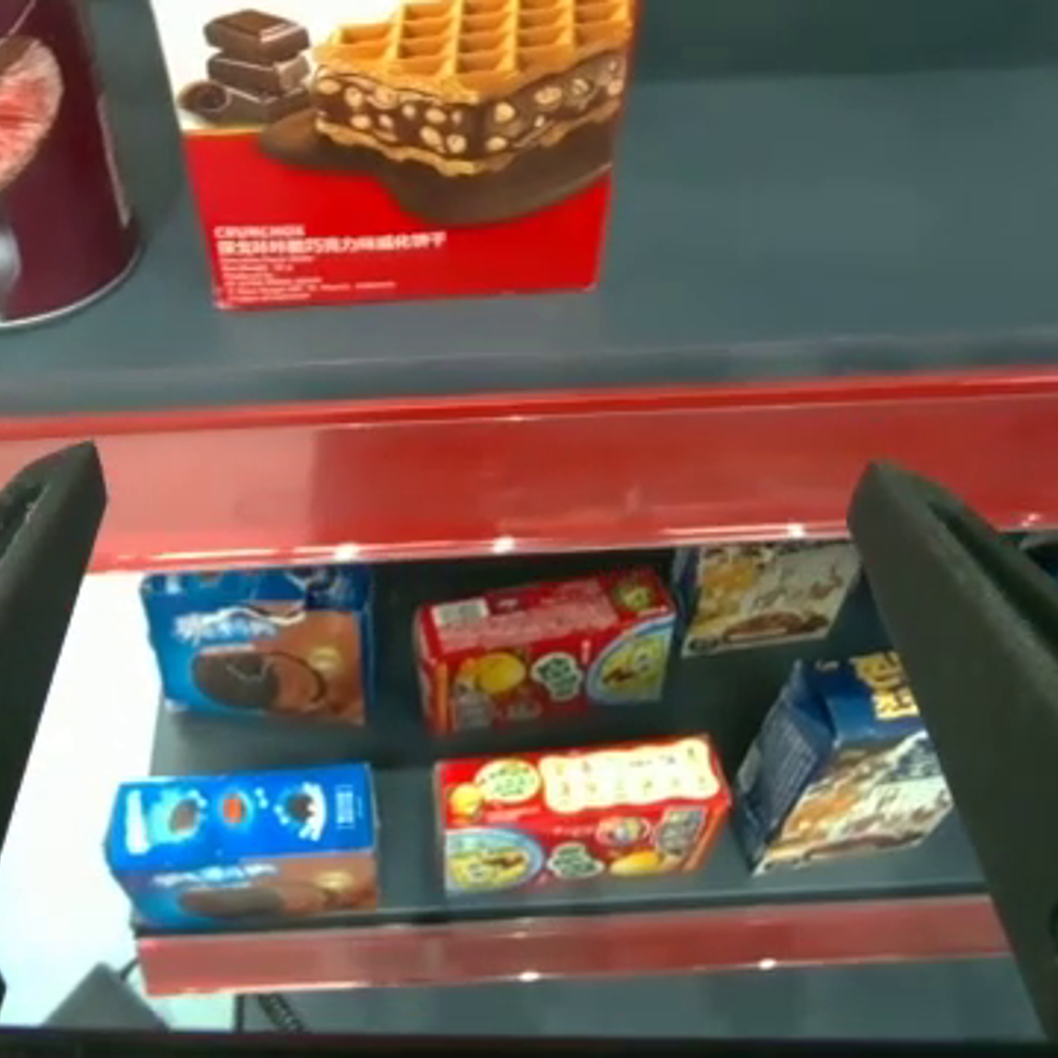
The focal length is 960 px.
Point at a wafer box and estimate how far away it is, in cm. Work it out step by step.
Location: (395, 121)
Opposite edges: (186, 154), (612, 154)
Apparent size = 612 - 186 = 426 px
Real size: about 9.4 cm
Distance from the camera = focal length * real size / apparent size = 960 * 9.4 / 426 = 21.2 cm
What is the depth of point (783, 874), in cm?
53.1
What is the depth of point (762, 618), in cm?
59.6
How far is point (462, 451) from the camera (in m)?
0.226
